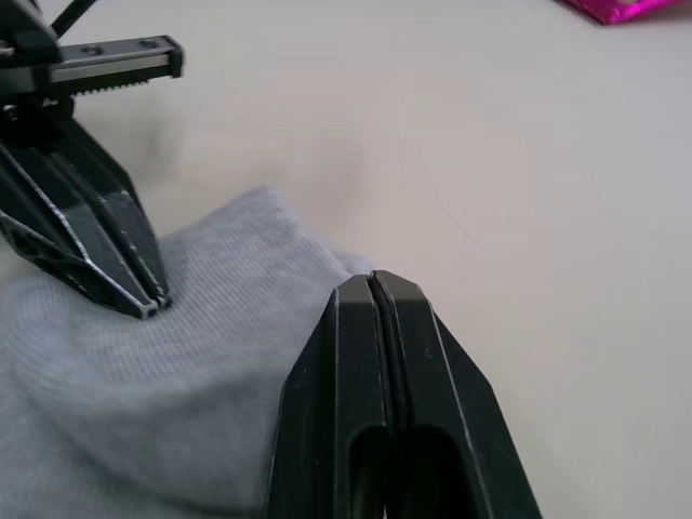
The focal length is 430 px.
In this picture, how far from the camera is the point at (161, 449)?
3.0 in.

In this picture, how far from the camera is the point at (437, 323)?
2.8 in.

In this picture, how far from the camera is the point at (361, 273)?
4.4 in.

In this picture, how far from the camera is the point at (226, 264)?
4.7 in.

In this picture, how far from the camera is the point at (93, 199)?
4.7 in.

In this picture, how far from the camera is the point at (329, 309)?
3.0 in.

